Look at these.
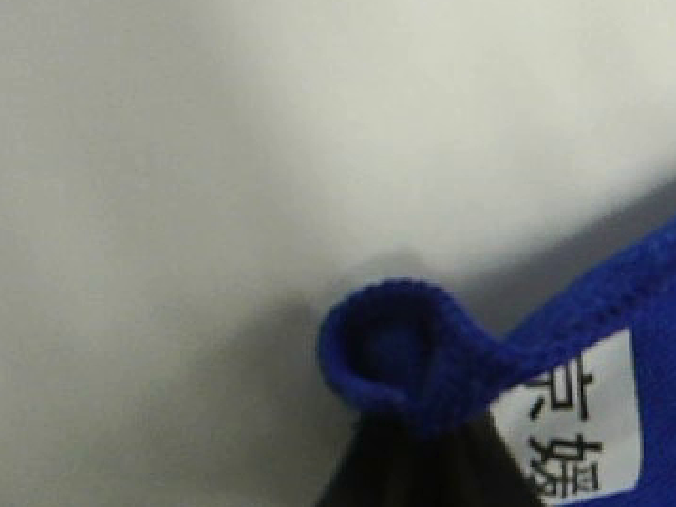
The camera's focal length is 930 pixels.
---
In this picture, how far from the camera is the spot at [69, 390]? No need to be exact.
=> 5 inches.
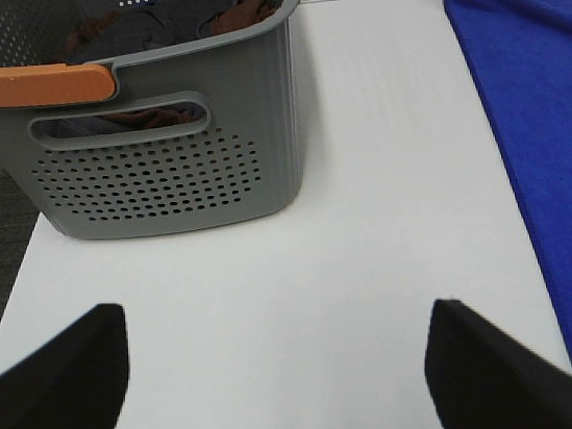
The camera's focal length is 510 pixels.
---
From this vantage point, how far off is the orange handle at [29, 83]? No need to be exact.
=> 12 inches.
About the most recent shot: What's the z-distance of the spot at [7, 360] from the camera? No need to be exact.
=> 16 inches.
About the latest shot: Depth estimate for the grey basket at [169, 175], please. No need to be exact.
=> 15 inches.
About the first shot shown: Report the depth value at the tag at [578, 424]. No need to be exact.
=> 5 inches.
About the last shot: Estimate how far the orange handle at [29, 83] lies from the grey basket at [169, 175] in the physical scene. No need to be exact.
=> 5 inches.
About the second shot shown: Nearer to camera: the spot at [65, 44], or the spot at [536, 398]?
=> The spot at [536, 398].
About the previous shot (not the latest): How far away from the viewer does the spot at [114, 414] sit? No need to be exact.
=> 5 inches.
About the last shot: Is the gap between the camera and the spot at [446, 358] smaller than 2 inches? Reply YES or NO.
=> NO.
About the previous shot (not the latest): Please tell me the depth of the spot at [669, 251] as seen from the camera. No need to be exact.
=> 5 inches.
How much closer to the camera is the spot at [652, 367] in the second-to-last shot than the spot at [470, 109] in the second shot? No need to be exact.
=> 16 inches.
